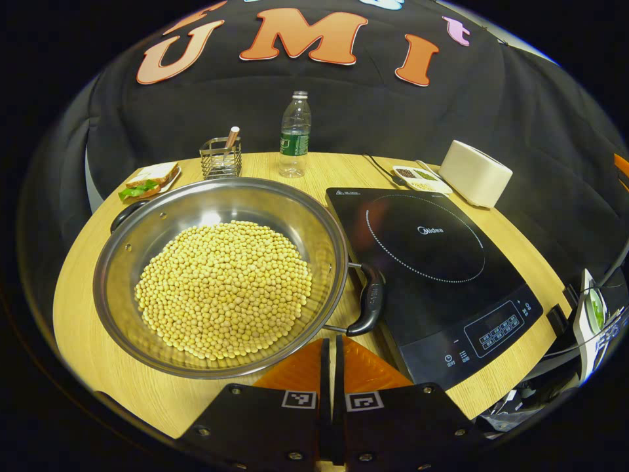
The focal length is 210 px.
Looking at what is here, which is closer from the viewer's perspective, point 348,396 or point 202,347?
point 348,396

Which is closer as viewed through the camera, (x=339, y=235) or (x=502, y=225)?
(x=339, y=235)

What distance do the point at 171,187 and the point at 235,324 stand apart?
0.41 metres

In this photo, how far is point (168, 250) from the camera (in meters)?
0.23

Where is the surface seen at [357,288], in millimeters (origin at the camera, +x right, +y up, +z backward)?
(51, -71, -239)

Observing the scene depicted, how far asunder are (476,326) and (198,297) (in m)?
0.31

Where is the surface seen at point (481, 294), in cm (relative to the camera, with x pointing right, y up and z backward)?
(20.4, -8.1, -18.9)

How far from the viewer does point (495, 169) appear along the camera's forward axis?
0.36 meters

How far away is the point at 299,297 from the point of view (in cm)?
21.1

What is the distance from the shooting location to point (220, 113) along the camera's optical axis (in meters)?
0.53

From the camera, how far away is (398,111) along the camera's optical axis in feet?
2.01

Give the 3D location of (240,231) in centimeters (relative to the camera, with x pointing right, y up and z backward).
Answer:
(-10.4, 0.8, -27.9)

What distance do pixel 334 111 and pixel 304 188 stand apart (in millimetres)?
410

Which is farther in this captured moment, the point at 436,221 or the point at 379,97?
the point at 379,97

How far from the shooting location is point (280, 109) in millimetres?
565

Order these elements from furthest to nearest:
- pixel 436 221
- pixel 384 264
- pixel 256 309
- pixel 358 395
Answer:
pixel 436 221 > pixel 384 264 > pixel 256 309 > pixel 358 395

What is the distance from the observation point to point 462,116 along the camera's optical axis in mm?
610

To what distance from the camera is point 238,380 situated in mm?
139

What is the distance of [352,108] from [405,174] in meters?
0.34

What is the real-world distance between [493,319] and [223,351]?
0.964ft

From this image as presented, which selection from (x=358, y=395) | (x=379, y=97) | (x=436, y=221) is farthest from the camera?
(x=379, y=97)

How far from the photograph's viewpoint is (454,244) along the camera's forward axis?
25.7cm

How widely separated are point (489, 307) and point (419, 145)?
31.80 inches
